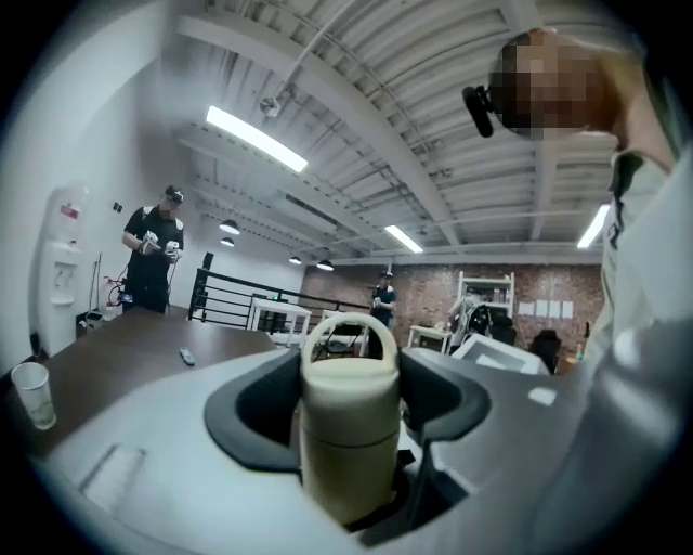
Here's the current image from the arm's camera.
Pixel (442, 150) appears at a camera distance of 1.43 m.
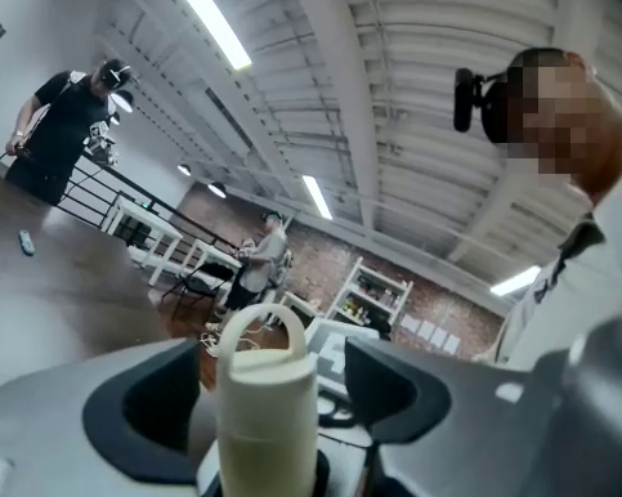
Pixel (433, 268) appears at a camera distance of 3.51 m.
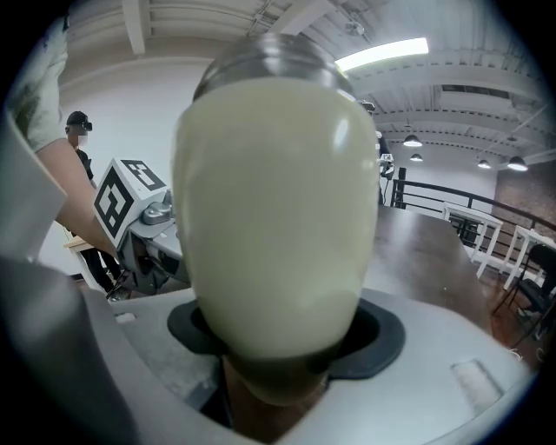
Pixel (240, 311) appears at a camera distance of 0.05 m.
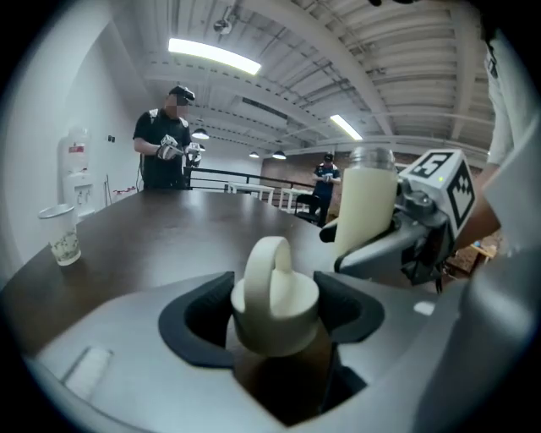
Pixel (243, 175) appears at a camera distance of 2.73 m.
